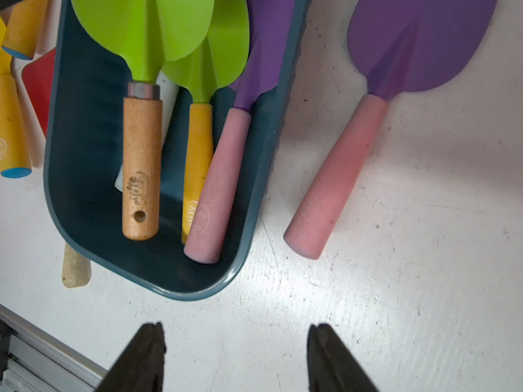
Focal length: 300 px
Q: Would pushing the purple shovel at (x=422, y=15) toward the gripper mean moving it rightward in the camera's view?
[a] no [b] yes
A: a
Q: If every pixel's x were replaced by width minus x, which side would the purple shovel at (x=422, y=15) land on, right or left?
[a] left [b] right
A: a
